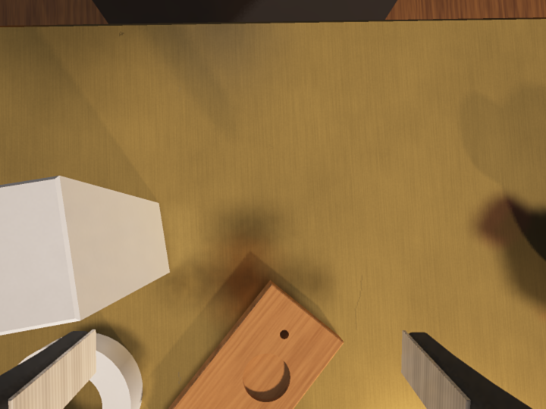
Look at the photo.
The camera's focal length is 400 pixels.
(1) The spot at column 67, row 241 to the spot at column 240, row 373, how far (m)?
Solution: ~0.12 m
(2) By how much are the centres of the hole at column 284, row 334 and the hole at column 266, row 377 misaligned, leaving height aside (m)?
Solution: ~0.02 m
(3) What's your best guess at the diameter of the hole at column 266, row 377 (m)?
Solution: ~0.02 m
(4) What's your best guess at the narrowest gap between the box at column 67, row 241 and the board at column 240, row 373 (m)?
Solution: ~0.04 m
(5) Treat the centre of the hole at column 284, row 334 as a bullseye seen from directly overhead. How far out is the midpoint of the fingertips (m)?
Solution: ~0.02 m
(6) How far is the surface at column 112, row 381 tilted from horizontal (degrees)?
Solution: ~0 degrees
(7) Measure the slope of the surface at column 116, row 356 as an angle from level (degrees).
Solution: ~90 degrees
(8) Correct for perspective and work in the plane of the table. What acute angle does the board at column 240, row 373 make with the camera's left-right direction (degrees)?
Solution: ~51 degrees
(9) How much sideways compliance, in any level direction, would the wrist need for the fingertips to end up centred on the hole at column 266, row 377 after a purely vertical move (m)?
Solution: ~0.03 m
